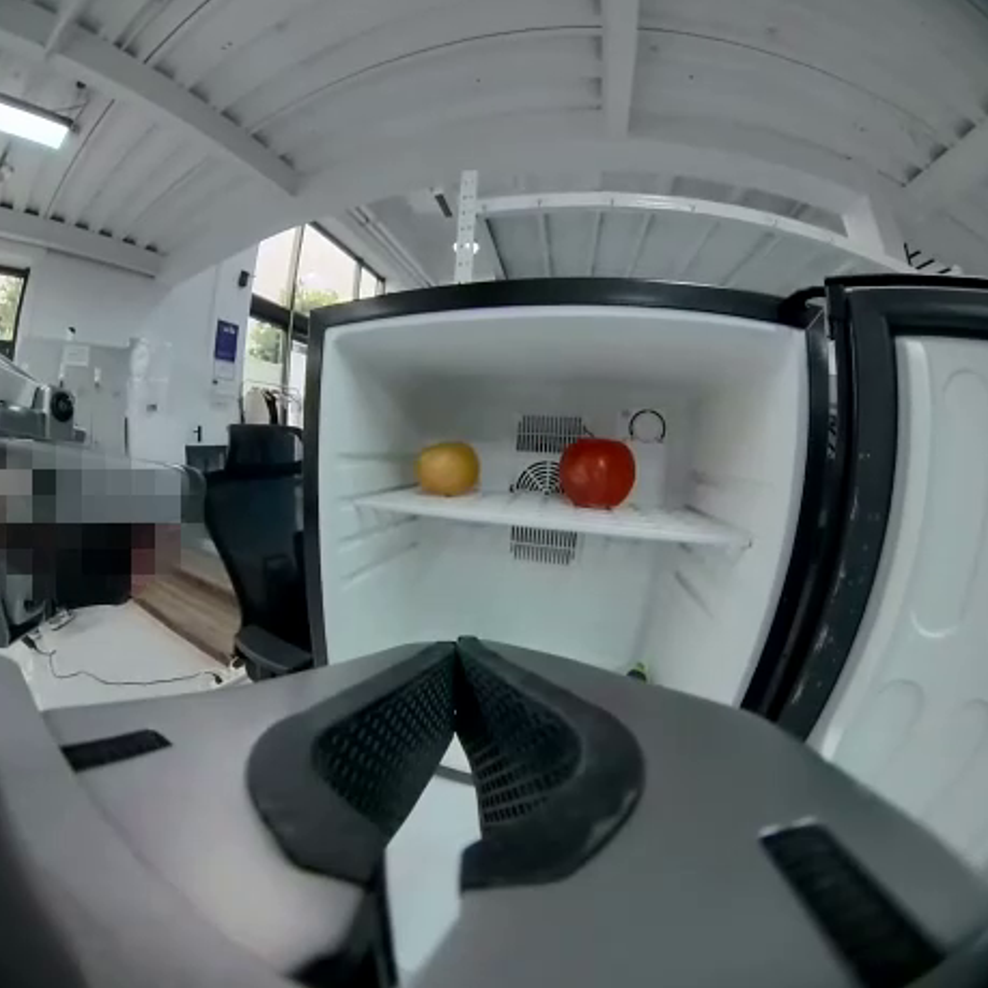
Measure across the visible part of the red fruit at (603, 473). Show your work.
True size ≈ 7.6 cm
Endpoints: (560, 473), (636, 473)
Size in the image = 636 - 560 = 76 px
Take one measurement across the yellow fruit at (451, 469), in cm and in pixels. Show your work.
True size ≈ 6.7 cm
Endpoints: (416, 469), (478, 469)
Size in the image = 478 - 416 = 62 px
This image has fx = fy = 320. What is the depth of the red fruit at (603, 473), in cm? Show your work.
Depth = focal length · true size / size in the image = 320 · 7.6 / 76 = 32.0 cm
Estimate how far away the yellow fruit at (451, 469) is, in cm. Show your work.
Depth = focal length · true size / size in the image = 320 · 6.7 / 62 = 34.6 cm
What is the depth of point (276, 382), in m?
4.13
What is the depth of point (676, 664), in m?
0.29
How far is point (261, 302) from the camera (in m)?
3.60
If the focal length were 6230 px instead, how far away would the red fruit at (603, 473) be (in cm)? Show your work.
Depth = focal length · true size / size in the image = 6230 · 7.6 / 76 = 623.0 cm
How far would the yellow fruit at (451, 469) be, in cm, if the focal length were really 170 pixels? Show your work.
Depth = focal length · true size / size in the image = 170 · 6.7 / 62 = 18.4 cm
